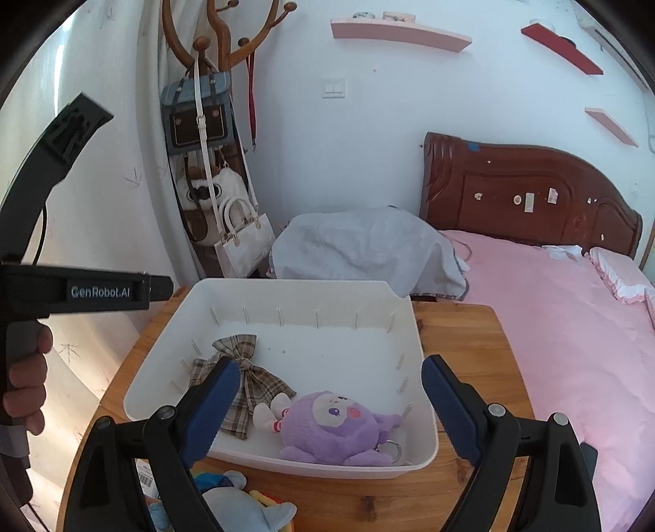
<question>Estimate the camera's range to the bow. In centimeters, please.</question>
<answer>~28.1 cm</answer>
<question>What's the length of the vector from point column 371, row 98 to point column 186, row 259, in centimeters?</question>
<answer>~80.2 cm</answer>
<question>Find the depth of point column 339, row 365. In centimeters, please.</question>
<answer>~32.8 cm</answer>
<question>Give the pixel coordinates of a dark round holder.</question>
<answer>no dark round holder in this image</answer>
<question>Tell me which of the purple plush toy and point column 396, row 120 is more distant from the lens.</question>
<answer>point column 396, row 120</answer>
